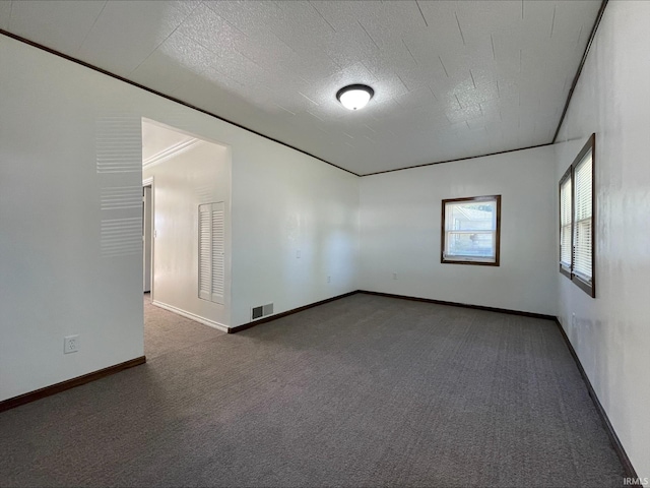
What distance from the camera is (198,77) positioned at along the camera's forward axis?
252cm

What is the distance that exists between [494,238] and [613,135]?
3287mm

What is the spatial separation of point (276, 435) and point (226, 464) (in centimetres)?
32

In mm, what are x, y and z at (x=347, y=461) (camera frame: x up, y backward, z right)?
(-1196, -1534, 126)

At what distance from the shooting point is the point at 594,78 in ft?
6.72

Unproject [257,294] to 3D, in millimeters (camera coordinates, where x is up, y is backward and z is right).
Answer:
(-703, -3889, -945)

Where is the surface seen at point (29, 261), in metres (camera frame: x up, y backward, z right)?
(-0.13, -2.06, -2.19)

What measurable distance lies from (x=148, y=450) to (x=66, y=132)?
242 centimetres

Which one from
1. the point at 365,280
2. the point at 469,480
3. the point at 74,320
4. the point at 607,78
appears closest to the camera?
the point at 469,480

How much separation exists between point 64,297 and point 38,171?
99 centimetres

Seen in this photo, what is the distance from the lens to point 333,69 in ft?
7.84

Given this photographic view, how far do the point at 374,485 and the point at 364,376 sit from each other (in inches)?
43.2

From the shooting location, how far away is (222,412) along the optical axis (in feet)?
6.41

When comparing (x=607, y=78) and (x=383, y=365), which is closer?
(x=607, y=78)

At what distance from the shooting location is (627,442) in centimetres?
148

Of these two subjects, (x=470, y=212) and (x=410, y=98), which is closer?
(x=410, y=98)

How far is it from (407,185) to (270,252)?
3.17 meters

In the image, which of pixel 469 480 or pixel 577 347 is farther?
pixel 577 347

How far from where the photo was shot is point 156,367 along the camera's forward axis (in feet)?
8.62

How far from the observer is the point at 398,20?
1.87 m

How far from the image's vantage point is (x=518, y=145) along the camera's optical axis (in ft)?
14.1

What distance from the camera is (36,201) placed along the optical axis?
2.09m

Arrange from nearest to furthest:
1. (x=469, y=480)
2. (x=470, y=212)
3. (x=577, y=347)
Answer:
1. (x=469, y=480)
2. (x=577, y=347)
3. (x=470, y=212)
